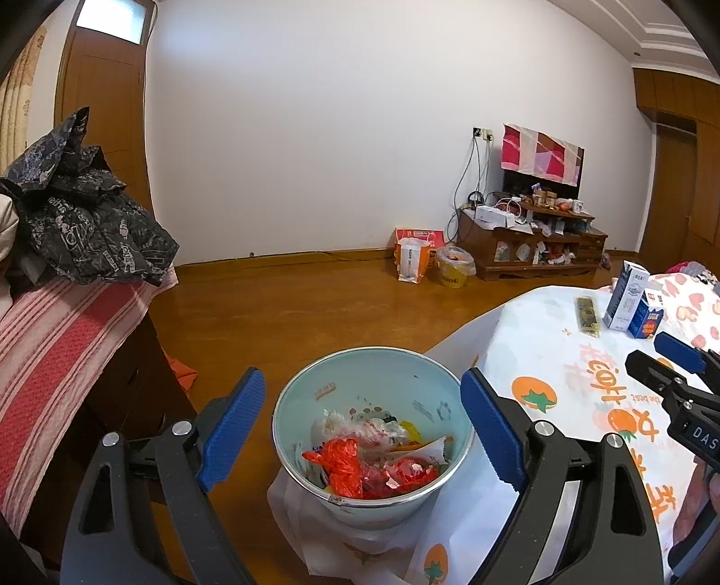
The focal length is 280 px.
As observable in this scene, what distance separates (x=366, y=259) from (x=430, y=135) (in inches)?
42.37

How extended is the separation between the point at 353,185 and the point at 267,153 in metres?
0.66

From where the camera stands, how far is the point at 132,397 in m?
0.43

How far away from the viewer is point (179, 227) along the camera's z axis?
1843mm

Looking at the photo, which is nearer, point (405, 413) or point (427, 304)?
point (405, 413)

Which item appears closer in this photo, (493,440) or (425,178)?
(493,440)

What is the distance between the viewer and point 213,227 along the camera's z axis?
190.6 cm

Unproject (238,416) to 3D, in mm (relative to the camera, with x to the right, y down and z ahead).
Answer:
(-42, 43, 84)

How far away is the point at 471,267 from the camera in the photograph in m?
1.70

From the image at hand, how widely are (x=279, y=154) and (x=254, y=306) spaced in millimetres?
1046

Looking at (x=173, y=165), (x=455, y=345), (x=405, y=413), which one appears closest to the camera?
(x=405, y=413)

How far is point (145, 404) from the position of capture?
1.561ft

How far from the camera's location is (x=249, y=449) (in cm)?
82.0

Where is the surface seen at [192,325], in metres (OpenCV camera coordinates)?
(-0.967, 0.185, 1.414)

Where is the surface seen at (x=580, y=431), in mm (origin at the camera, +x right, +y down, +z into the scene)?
(250, 157, 215)

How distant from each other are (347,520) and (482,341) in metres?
0.39

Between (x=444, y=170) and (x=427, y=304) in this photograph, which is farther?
(x=444, y=170)

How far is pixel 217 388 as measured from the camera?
1.04m

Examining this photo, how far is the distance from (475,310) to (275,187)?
5.133 ft

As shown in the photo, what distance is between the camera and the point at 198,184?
5.627ft

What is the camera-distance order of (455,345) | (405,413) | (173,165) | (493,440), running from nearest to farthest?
(493,440), (405,413), (455,345), (173,165)

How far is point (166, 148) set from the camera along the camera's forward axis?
1506 millimetres

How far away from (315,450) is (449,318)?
1.28 meters
